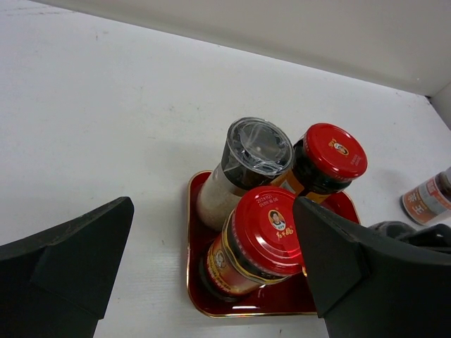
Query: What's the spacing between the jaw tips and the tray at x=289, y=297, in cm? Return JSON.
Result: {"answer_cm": 21.4}
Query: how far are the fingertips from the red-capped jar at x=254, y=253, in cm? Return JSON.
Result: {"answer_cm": 5.2}
